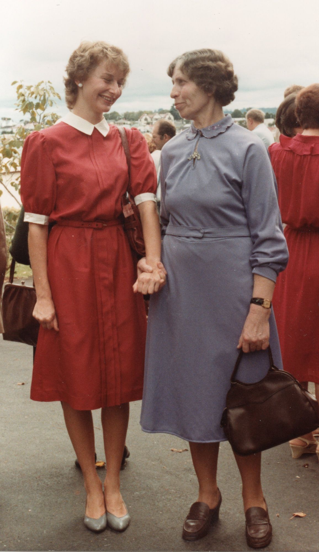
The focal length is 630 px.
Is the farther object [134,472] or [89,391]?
[134,472]

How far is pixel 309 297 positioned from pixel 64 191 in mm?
1540

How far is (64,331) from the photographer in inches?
111

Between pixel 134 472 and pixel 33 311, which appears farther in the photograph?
pixel 134 472

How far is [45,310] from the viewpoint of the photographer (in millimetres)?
2816

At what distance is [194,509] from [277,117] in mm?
2420

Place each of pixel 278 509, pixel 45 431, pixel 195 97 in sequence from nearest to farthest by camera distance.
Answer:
pixel 195 97
pixel 278 509
pixel 45 431

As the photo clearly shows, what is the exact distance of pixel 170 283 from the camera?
2.70 meters

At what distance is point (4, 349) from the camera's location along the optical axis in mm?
6207

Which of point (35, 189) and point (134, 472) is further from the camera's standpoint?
point (134, 472)

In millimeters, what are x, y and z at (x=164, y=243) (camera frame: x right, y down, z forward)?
(24, -141, 2770)

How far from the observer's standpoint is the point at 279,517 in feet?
9.86

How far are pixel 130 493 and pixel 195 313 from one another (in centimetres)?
121

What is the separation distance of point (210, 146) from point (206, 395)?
1.04 m

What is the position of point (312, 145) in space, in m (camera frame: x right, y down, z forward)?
(0.84, -0.71, 3.46)

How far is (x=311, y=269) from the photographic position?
11.4ft

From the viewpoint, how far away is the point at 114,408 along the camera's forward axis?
3014mm

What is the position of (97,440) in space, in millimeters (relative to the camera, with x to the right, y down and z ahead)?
(-397, 1051, 4039)

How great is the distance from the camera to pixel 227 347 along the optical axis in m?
2.61

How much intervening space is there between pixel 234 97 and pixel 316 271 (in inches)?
46.9

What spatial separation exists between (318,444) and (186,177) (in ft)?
6.17

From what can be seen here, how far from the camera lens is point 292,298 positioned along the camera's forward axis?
11.7ft

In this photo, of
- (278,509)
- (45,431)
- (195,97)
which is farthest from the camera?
(45,431)
